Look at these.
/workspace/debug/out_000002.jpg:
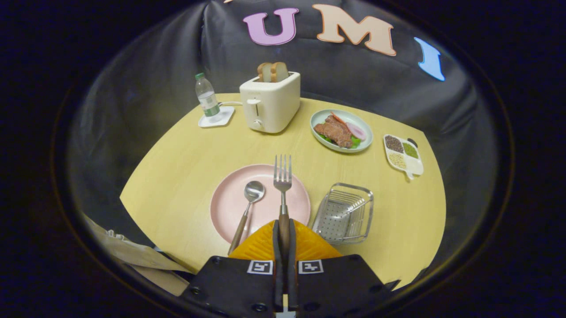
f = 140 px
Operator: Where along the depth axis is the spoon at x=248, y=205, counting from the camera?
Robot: The spoon at x=248, y=205 sits about 29.0 centimetres away.
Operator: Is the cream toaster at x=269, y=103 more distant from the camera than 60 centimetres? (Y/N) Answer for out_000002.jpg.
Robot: N
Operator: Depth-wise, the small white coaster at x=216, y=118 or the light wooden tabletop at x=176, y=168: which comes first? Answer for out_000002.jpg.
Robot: Pretty sure it's the light wooden tabletop.
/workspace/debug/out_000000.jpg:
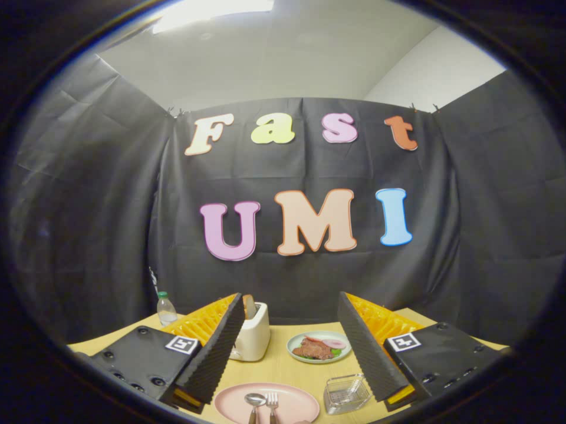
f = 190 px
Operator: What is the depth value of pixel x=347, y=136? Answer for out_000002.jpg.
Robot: It's roughly 35.3 centimetres from the lens.
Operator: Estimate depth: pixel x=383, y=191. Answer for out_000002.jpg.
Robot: Depth: 31.0 centimetres.
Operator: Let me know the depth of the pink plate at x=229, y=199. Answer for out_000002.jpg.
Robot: It's about 30.2 centimetres away.
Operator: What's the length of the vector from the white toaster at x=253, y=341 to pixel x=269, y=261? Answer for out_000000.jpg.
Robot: Approximately 42.8 centimetres.
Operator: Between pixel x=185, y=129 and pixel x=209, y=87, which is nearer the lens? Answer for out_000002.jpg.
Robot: Pixel x=209, y=87 is nearer the lens.
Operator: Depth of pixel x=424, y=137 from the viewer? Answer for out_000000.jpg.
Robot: Looks like 80.5 centimetres.
